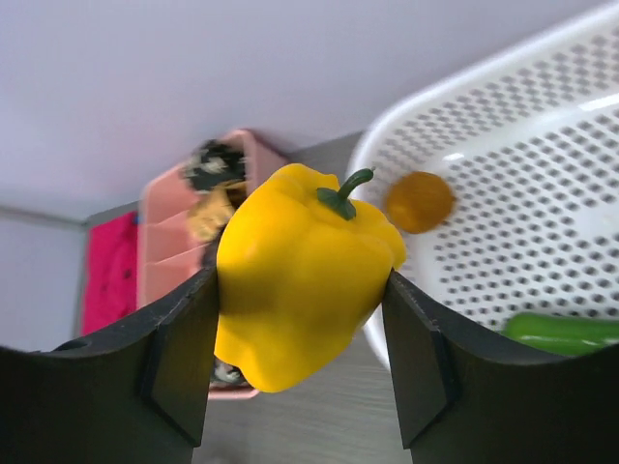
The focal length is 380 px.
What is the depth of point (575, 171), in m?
0.308
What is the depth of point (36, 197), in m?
0.757
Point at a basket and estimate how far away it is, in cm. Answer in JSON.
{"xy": [518, 130], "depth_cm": 33.8}
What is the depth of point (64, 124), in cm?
44.9
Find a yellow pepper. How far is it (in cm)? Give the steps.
Pixel: (308, 255)
Opposite edges: (232, 218), (366, 319)
Size in the image = √((366 - 232)² + (319 - 218)²) = 168 px
Real size ≈ 6.0 cm
Distance = focal length · real size / size in the image = 380 · 6.0 / 168 = 13.6 cm
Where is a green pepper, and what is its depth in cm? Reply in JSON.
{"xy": [562, 335], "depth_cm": 26.9}
